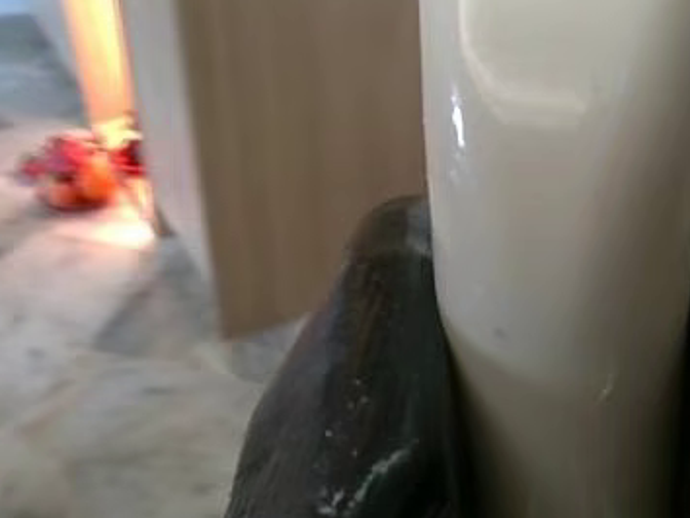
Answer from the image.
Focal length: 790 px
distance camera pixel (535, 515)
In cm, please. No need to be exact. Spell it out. six centimetres
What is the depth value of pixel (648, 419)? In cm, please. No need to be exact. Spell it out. six centimetres
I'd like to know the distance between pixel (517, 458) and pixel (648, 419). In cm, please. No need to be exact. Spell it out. one centimetre
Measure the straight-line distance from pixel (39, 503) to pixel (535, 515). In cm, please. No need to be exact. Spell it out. one hundred fourteen centimetres
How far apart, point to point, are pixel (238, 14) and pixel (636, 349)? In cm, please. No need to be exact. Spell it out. one hundred seven centimetres
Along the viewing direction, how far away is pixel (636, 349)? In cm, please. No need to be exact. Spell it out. six centimetres
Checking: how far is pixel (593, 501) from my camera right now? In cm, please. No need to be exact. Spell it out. six centimetres
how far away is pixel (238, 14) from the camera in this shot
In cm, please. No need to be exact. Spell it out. one hundred seven centimetres
